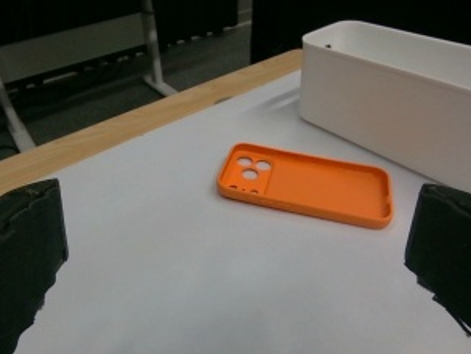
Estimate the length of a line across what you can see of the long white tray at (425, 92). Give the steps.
Real span ≈ 13.6 cm
Edges: (414, 170), (442, 40)
Apparent span = √((442 − 414)² + (170 − 40)²) = 133 px
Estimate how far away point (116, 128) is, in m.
0.467
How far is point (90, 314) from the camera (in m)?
0.240
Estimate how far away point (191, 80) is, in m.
2.023
